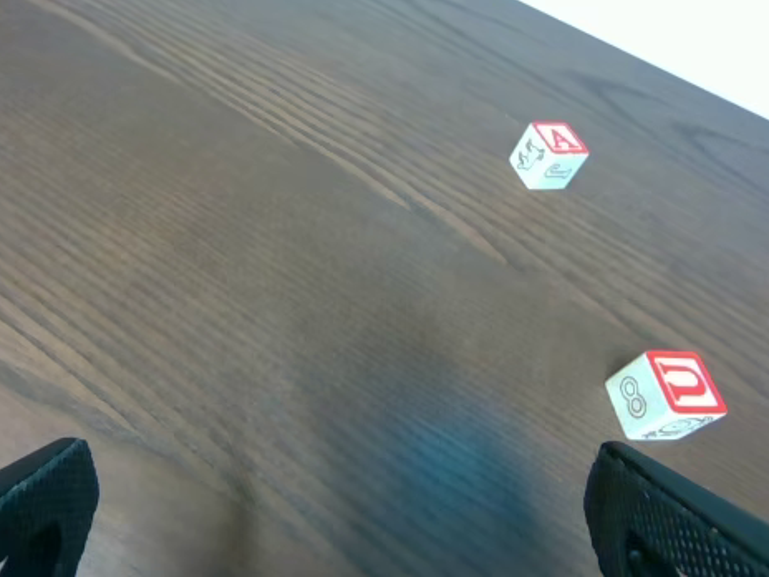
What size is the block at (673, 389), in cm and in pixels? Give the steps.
Actual span ≈ 4.2 cm
Edges: (619, 417), (706, 373)
Apparent span = √((706 − 619)² + (417 − 373)²) = 97 px
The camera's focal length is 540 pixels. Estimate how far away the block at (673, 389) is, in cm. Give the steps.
Distance from the camera = focal length × actual span / apparent span = 540 × 4.2 / 97 = 23.4 cm
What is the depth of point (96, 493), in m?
0.097
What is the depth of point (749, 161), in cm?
43.4
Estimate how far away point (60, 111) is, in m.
0.287
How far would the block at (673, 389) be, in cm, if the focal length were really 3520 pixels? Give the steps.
Distance from the camera = focal length × actual span / apparent span = 3520 × 4.2 / 97 = 152.4 cm
